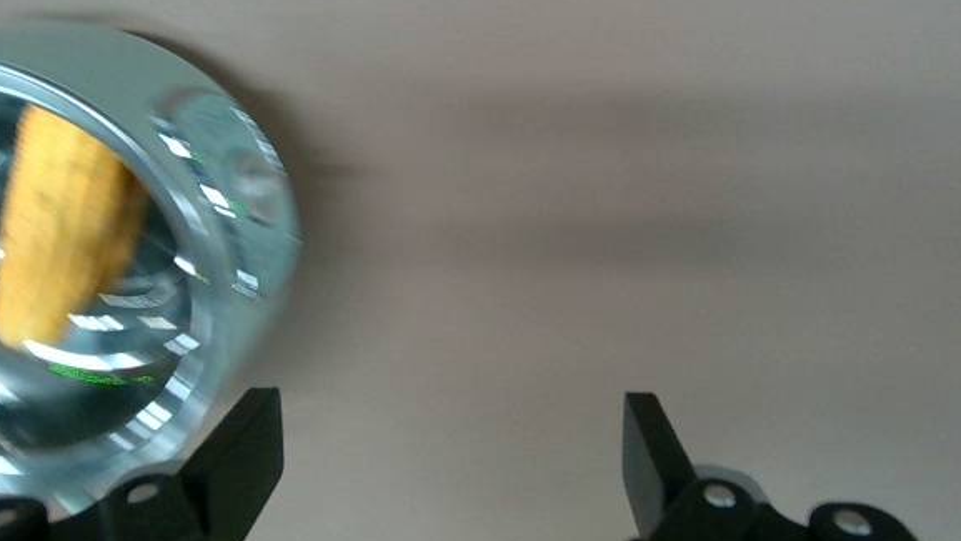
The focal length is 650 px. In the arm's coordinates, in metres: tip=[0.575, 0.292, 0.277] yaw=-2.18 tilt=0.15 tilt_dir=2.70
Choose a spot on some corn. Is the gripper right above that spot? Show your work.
Corn: at (72, 217)
Where the gripper would land: (469, 161)
Gap right in the picture ≈ -0.206 m
Gap up in the picture ≈ -0.002 m
Picture right, in the arm's axes = (cos(yaw), sin(yaw)) = (cos(-2.18), sin(-2.18)) = (-0.572, -0.820)
Picture up, in the arm's axes = (-sin(yaw), cos(yaw)) = (0.820, -0.572)
Move = gap right × picture right + gap up × picture up = -0.206 × (-0.572, -0.820) + (-0.002) × (0.820, -0.572) = (0.116, 0.170) m
New position = tip + move = (0.575, 0.292) + (0.116, 0.170) = (0.691, 0.462) m
Distance to move = √(0.116² + 0.170²) = 0.206 m
Lined up (within 0.02 m)? 0.206 ≥ 0.02, so no
